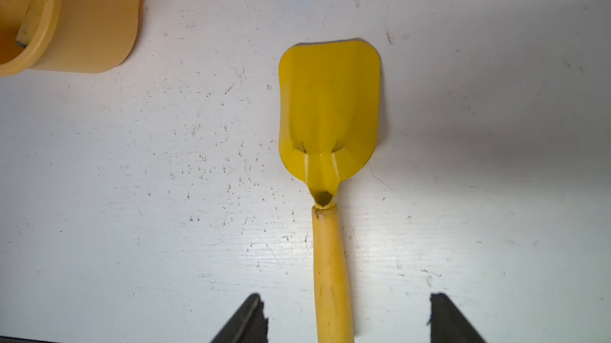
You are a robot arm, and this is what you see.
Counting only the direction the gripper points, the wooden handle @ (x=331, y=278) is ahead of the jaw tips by 2.3 inches.
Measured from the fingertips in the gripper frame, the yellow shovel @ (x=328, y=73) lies 0.4 inches left, 2.0 inches up and 4.4 inches forward.
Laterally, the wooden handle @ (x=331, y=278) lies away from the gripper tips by 0.3 inches left.
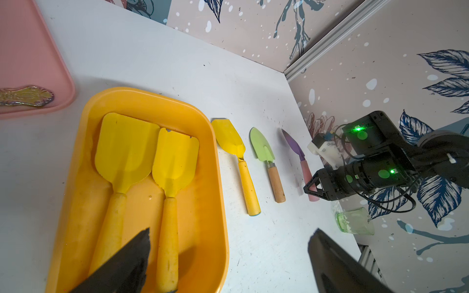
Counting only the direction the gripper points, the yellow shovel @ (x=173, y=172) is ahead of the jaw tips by 5.8 inches.
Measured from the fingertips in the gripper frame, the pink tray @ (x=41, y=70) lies 9.7 inches left, 2.8 inches up and 6.6 inches forward.
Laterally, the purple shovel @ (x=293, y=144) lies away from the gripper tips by 7.5 inches right.
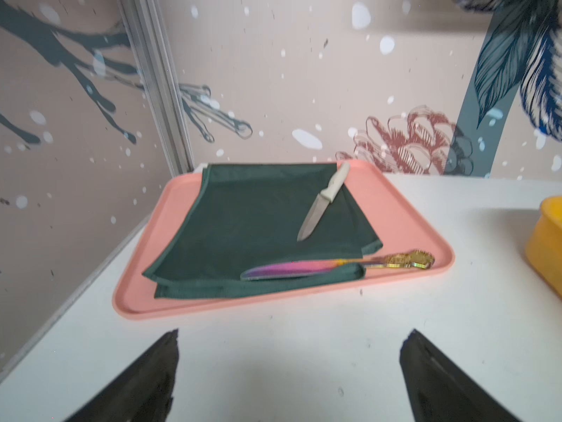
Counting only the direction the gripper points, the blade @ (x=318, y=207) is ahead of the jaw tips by 10.1 inches.
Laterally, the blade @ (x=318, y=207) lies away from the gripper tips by 1.6 inches right.
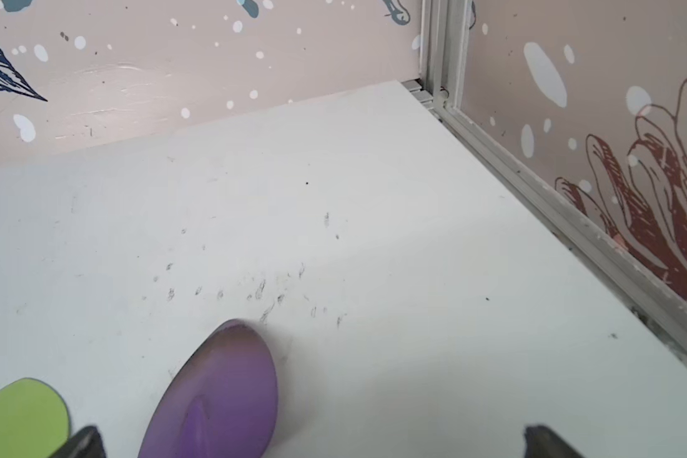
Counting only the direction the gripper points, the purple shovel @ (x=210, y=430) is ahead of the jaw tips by 2.2 inches.
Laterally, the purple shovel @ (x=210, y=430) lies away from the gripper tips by 1.7 inches left.
